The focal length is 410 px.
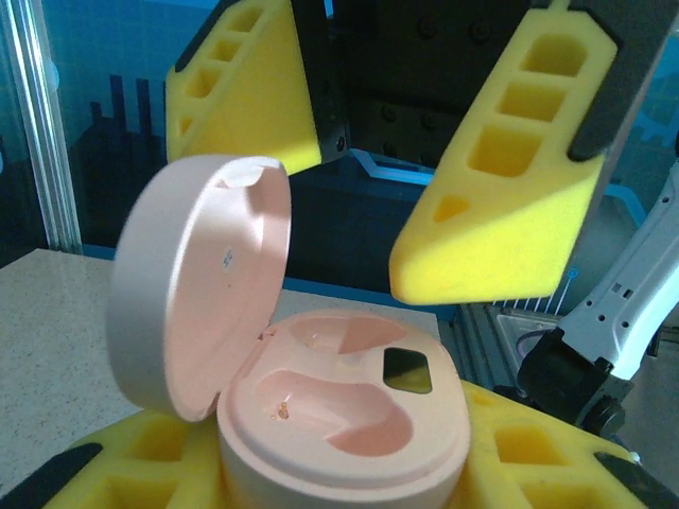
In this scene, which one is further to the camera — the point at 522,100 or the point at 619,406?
the point at 619,406

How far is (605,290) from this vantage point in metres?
0.369

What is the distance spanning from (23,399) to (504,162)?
541 millimetres

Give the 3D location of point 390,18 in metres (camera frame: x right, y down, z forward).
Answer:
(0.016, -0.072, 0.126)

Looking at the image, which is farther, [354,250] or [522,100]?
[354,250]

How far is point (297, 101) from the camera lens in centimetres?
13.1

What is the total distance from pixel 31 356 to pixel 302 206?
0.420m

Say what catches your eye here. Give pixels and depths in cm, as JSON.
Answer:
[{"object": "open pink case", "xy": [340, 415], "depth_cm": 5.9}]

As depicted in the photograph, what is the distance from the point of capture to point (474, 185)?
0.238 ft

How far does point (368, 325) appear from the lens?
0.077 m

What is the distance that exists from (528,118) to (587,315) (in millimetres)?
359

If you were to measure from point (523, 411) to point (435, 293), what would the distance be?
0.082ft

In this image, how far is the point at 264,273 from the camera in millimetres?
80

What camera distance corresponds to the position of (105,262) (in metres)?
0.702

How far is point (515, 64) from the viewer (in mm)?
80

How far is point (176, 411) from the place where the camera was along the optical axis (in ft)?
0.169

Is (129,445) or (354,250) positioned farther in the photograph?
(354,250)

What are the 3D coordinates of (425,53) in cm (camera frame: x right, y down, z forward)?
(2.7, -6.2, 12.7)
